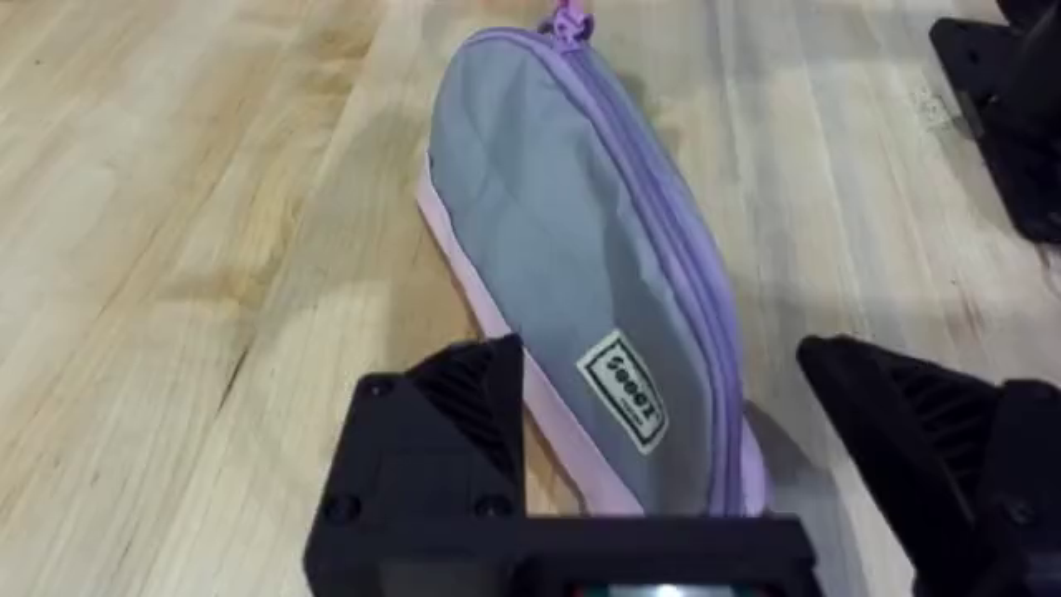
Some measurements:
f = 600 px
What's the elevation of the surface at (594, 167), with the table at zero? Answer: 88 mm.
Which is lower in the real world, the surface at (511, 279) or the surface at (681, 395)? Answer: The surface at (511, 279).
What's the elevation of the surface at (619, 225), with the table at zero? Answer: 85 mm.
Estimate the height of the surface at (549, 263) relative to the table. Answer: 57 mm.
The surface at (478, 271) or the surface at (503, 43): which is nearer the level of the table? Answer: The surface at (478, 271).
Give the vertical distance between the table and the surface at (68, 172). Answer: 0 mm.
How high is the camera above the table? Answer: 235 mm.
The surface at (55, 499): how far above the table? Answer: 0 mm.
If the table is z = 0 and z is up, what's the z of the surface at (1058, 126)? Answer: 24 mm.
